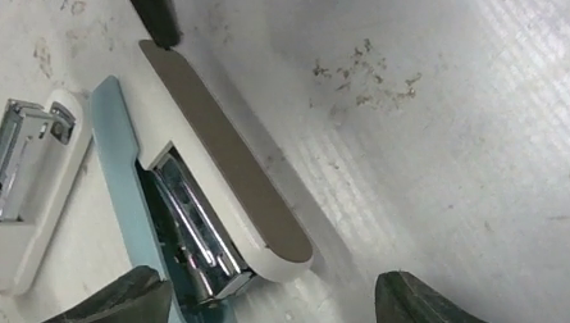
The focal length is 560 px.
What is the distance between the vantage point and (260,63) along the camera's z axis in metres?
0.207

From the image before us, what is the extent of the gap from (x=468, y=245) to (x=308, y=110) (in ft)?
0.230

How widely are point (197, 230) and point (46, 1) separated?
0.536ft

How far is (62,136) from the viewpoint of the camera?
24.7 centimetres

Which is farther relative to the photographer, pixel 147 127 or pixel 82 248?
pixel 82 248

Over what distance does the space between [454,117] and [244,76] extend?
8.0 cm

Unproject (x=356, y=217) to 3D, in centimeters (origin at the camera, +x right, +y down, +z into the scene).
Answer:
(2.3, 1.8, 18.1)

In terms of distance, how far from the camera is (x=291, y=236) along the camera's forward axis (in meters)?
0.178

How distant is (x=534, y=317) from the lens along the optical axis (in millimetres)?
149

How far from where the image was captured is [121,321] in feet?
0.342

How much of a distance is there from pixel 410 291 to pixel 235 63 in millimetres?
122

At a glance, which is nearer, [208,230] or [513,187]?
[513,187]

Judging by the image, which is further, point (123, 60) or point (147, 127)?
point (123, 60)

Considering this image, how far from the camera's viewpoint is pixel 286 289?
7.56 inches

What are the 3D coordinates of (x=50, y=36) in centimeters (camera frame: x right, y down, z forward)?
(-11.4, -6.0, 27.6)

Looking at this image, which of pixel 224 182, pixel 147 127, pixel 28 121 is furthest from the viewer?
pixel 28 121

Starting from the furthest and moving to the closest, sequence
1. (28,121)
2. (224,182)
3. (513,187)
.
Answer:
(28,121), (224,182), (513,187)

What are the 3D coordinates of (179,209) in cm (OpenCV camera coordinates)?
(-3.6, 1.7, 19.0)

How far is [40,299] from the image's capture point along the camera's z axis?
263 millimetres

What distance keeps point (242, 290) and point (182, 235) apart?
30 mm

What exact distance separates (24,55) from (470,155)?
228 mm

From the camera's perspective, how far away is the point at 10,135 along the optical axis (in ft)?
0.780

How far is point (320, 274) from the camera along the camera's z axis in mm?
185
